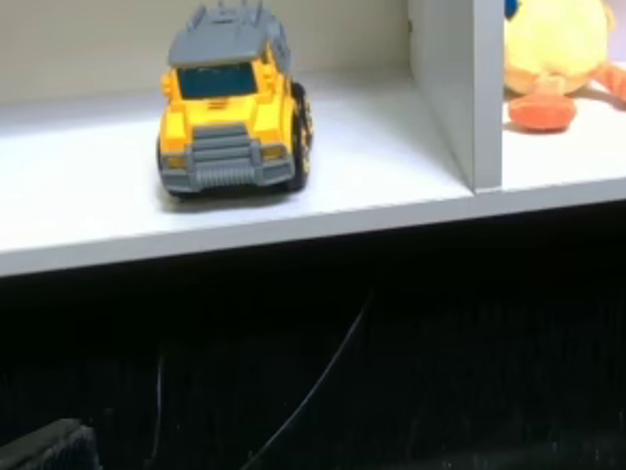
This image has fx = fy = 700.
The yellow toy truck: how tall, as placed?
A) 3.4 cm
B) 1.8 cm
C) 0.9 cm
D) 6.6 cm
D
